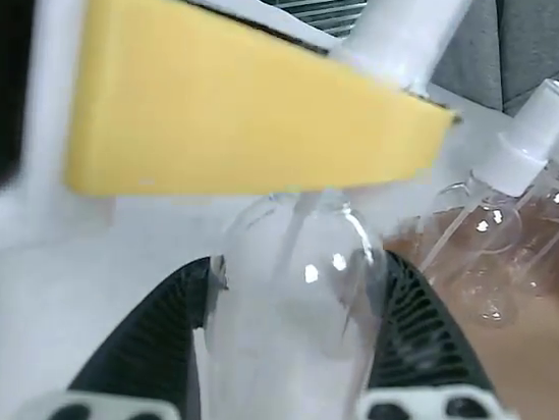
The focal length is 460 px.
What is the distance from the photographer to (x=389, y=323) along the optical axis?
0.10 meters

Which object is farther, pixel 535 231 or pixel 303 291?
pixel 535 231

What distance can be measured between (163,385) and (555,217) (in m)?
0.20

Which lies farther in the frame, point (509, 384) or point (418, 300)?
point (509, 384)

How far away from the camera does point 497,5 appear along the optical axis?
44.8 cm

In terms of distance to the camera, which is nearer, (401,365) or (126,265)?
(401,365)

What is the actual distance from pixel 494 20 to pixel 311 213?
0.45 metres

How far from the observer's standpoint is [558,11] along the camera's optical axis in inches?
16.05

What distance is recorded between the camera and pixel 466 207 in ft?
0.62

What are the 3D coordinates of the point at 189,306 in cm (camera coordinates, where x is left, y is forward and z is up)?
(2.2, 11.7, -2.4)

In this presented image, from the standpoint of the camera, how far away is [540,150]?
0.16m

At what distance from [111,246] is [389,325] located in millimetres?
247

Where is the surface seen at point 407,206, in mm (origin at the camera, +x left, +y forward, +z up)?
(-107, 380, 3)

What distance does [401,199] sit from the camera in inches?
15.22

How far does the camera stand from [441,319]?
0.329ft

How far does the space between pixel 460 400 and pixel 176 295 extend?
2.76 inches

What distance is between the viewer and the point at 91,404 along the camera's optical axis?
0.07m
